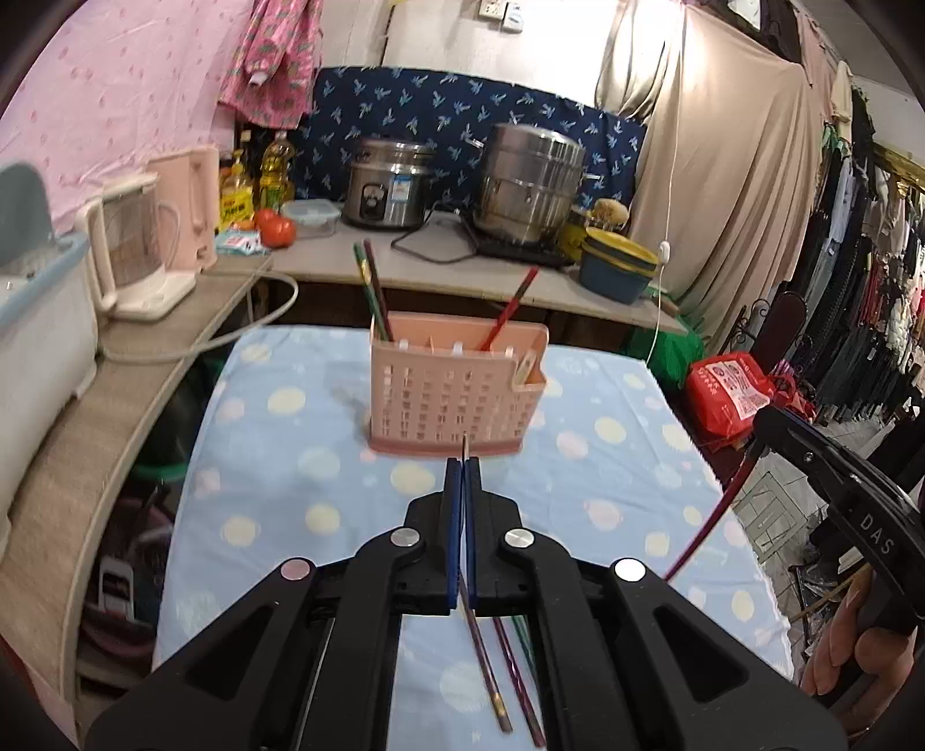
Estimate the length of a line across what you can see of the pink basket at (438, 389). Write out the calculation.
Physical size ~ 17.7 cm
Opposite edges: (370, 381), (543, 391)
Size in pixels = sqrt((543 - 370)**2 + (391 - 381)**2) = 173 px
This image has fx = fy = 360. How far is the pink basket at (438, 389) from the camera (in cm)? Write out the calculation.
Depth = focal length * physical size / size in pixels = 360 * 17.7 / 173 = 36.8 cm
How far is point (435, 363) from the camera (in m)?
0.323
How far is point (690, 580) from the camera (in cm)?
30.2
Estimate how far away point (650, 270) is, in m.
0.794
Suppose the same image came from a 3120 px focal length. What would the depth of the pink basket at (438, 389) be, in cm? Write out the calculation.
Depth = focal length * physical size / size in pixels = 3120 * 17.7 / 173 = 319.2 cm
